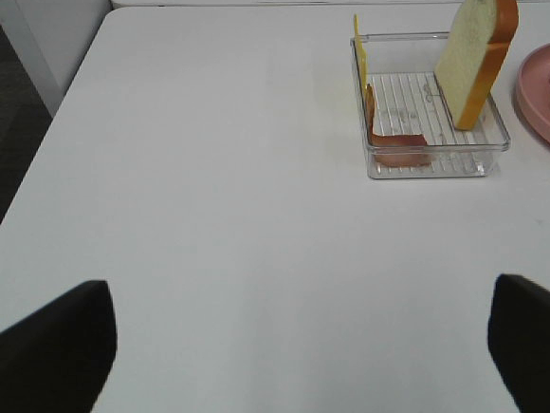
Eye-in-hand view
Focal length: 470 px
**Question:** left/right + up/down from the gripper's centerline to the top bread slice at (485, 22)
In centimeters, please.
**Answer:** 18.0 centimeters right, 5.9 centimeters up

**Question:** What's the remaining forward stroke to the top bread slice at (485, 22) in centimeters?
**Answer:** 37.0 centimeters

